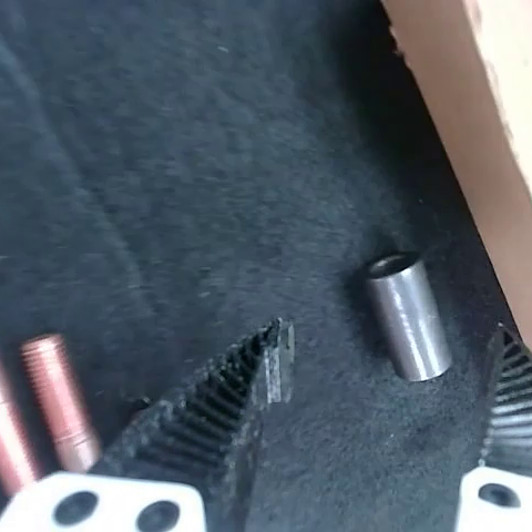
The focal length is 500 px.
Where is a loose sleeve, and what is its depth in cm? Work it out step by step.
Position in the image: (409, 316)
Opposite edges: (389, 256), (426, 379)
Span in the image = √((426 − 389)² + (379 − 256)²) = 128 px
Physical span ≈ 4.3 cm
Depth = focal length × physical span ÷ span in the image = 500 × 4.3 ÷ 128 = 16.8 cm
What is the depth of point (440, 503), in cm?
19.5
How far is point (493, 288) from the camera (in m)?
0.18
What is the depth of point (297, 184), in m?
0.16
